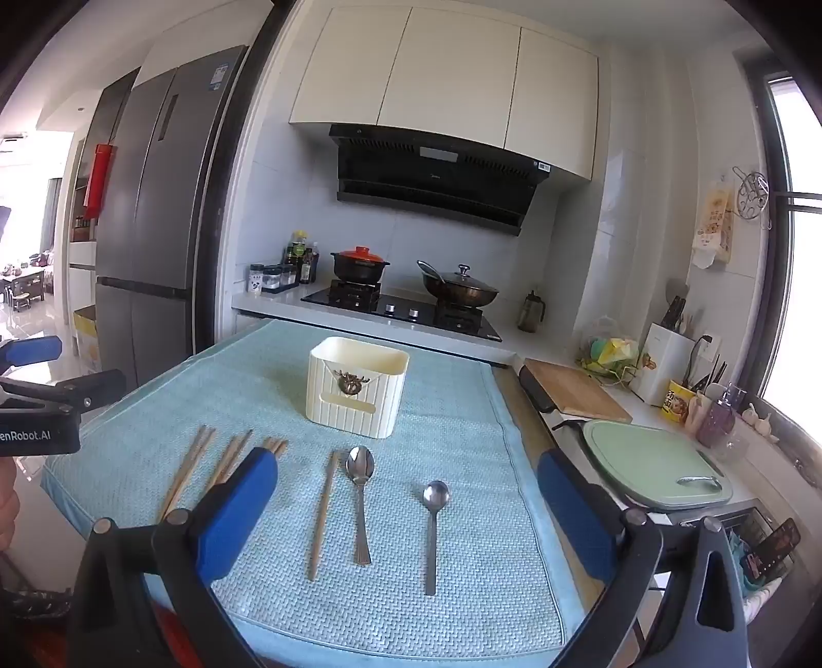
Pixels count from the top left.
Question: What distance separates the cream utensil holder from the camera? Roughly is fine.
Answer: ~49 cm

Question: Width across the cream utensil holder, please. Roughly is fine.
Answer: ~16 cm

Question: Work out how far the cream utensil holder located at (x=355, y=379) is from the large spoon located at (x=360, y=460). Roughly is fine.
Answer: ~13 cm

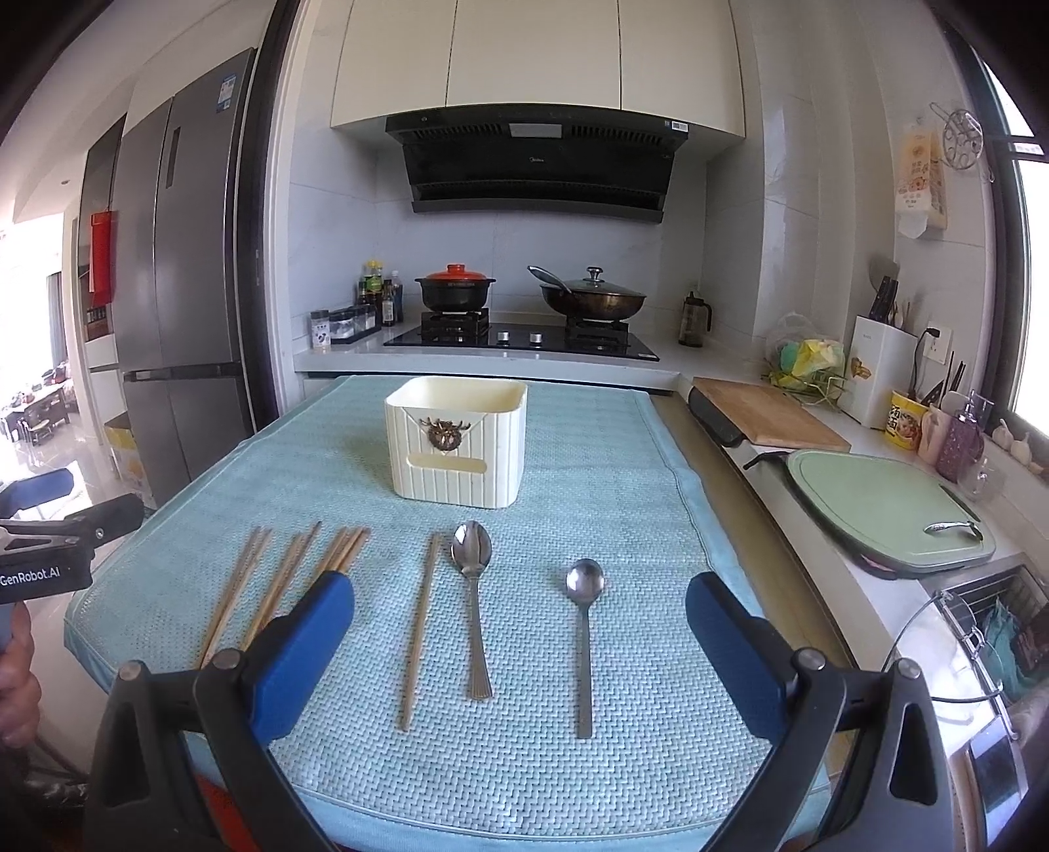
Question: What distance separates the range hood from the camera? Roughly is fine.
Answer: ~103 cm

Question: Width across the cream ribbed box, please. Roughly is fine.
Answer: ~16 cm

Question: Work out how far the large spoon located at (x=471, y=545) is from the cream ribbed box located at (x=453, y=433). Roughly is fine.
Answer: ~13 cm

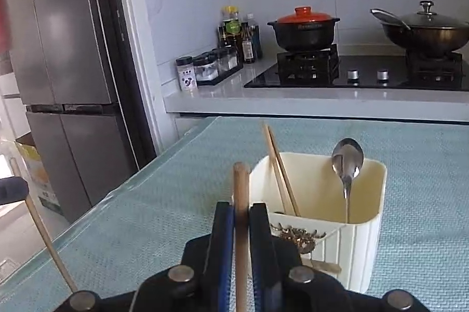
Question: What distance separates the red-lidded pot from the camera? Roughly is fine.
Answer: ~98 cm

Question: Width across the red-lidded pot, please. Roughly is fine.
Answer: ~20 cm

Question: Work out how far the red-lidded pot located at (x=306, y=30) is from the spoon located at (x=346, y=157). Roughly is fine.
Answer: ~69 cm

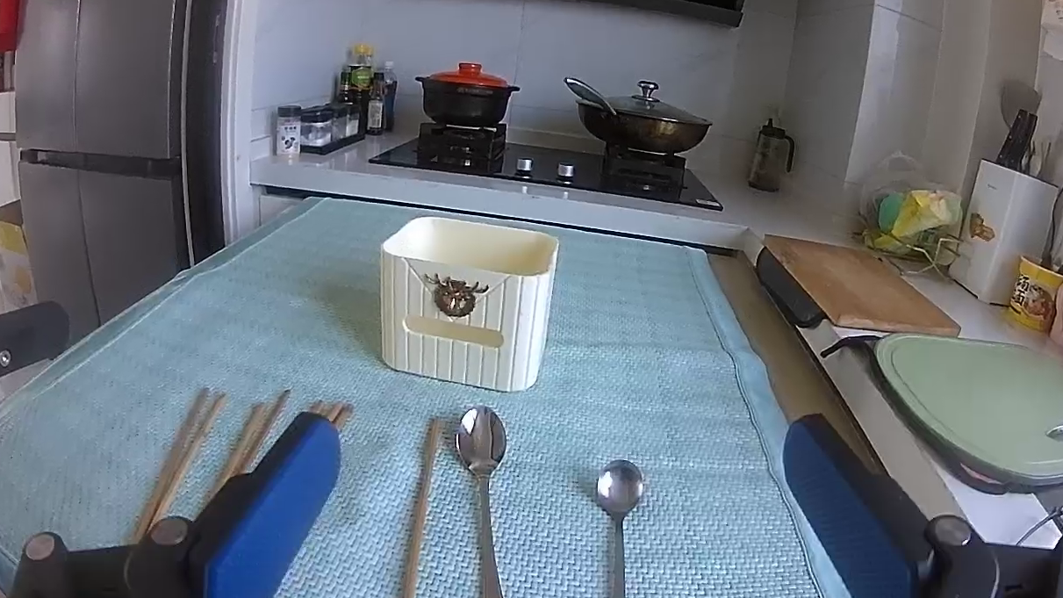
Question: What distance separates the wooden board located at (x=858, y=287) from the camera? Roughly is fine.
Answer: ~68 cm

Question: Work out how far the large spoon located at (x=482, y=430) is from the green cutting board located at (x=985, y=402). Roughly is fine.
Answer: ~51 cm

